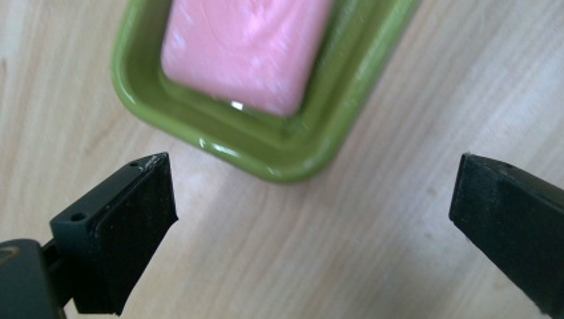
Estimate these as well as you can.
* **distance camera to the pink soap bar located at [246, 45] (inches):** 3.8
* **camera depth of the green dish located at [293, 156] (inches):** 4.5
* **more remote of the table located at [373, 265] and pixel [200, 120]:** table located at [373, 265]
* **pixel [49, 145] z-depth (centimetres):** 15.9
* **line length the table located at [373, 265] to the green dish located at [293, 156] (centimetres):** 8.2
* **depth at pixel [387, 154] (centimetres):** 14.0
